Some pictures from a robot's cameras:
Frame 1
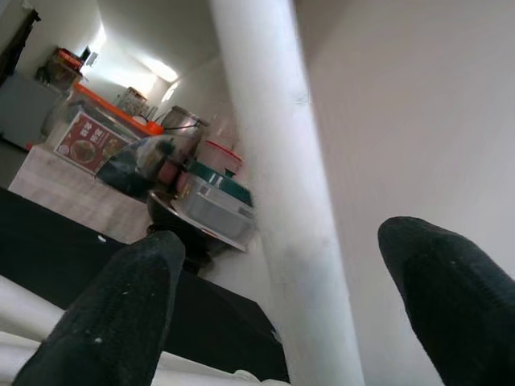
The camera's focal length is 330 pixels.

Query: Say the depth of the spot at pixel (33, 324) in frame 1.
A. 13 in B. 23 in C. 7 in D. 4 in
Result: A
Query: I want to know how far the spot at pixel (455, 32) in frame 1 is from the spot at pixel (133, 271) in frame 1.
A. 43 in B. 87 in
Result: A
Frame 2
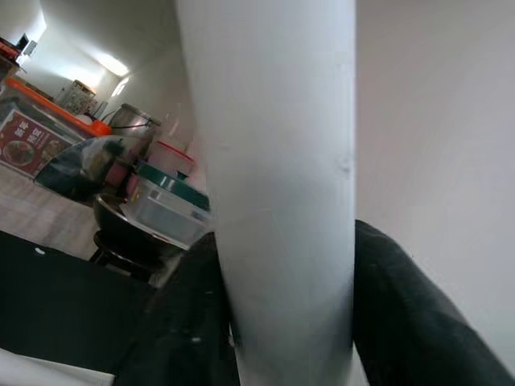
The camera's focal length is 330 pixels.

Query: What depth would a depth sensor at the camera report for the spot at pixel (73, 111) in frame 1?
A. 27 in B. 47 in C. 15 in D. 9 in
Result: B
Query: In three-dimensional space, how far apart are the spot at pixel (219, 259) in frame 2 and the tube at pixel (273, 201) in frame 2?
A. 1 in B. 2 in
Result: A
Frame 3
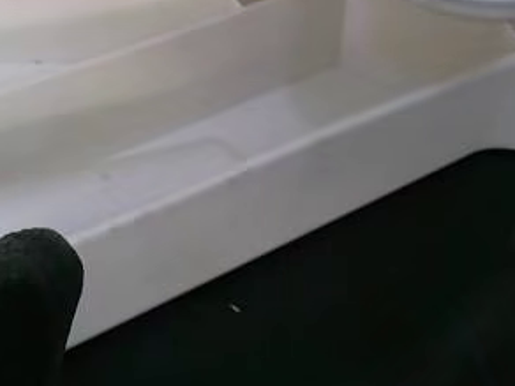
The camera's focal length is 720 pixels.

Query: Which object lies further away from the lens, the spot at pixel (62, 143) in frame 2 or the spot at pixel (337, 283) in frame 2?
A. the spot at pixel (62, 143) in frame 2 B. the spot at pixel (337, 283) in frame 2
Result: A
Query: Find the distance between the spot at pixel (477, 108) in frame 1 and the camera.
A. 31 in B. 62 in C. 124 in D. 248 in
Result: A
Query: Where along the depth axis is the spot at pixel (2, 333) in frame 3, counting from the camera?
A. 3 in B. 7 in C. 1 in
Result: A
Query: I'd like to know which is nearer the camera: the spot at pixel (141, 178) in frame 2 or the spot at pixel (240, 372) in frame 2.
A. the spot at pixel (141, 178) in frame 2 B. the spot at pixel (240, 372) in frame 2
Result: B
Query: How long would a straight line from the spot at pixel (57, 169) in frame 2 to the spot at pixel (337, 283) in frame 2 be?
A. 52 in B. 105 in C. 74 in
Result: A
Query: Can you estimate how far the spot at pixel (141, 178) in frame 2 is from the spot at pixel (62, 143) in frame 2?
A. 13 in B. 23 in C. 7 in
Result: A
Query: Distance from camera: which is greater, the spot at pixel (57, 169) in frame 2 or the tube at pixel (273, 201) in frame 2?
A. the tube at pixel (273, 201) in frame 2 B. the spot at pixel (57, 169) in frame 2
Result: B
